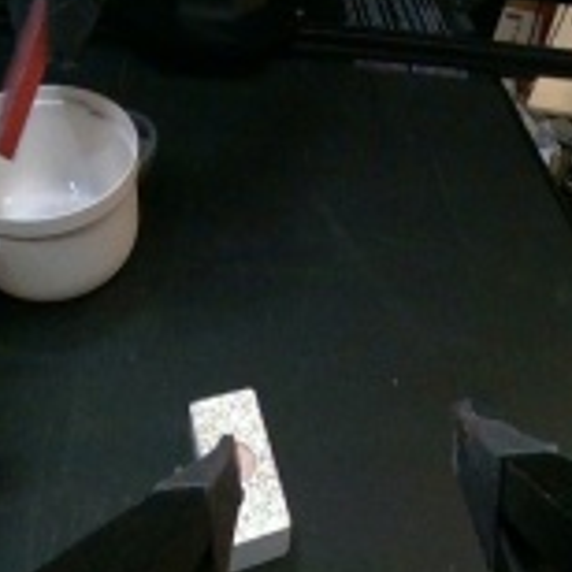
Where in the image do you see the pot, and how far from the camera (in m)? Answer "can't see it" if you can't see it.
42,187, 0.430 m
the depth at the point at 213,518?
0.099 m
